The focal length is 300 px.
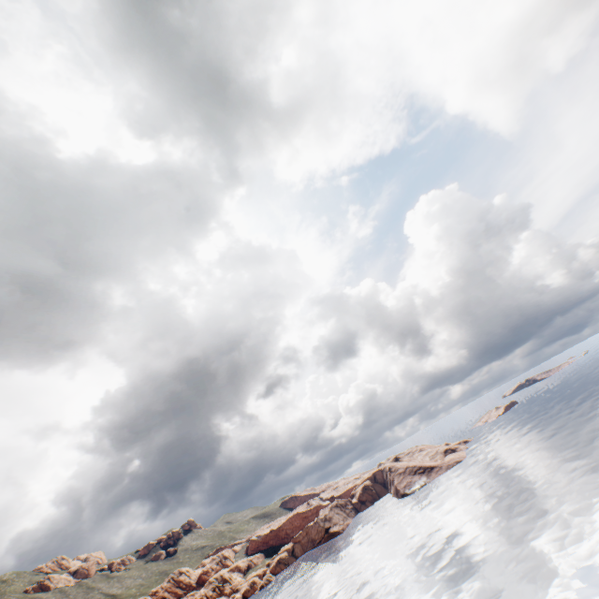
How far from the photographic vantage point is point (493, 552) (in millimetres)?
45344

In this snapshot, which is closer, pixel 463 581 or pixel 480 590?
pixel 480 590

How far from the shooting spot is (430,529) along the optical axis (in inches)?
2655

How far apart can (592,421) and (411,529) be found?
5319 centimetres

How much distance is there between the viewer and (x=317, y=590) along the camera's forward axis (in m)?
70.4

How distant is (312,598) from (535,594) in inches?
2121

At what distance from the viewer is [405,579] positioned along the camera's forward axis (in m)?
52.2

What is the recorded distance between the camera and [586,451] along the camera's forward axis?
61.1 m

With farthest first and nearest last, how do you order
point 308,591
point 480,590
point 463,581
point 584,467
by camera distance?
point 308,591 → point 584,467 → point 463,581 → point 480,590

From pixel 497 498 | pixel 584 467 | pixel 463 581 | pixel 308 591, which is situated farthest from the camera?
pixel 308 591

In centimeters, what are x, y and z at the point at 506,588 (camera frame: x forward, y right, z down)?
(3672, 2542, 3540)

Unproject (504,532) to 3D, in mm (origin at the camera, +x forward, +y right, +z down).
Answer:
(49094, 33675, 38124)

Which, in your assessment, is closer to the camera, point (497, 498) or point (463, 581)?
point (463, 581)

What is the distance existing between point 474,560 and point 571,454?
36.4m

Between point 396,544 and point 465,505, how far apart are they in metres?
18.5

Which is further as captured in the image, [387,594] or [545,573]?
[387,594]

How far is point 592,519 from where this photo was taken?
3991 centimetres

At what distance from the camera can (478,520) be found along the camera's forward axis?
191ft

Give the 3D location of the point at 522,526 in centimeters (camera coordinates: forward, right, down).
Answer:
(4781, 3564, 3623)

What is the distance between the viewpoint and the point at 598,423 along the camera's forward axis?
237 feet

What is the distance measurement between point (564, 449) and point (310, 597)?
221 ft

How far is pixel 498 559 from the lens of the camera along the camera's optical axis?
43.2 m

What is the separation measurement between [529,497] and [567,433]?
3418 cm
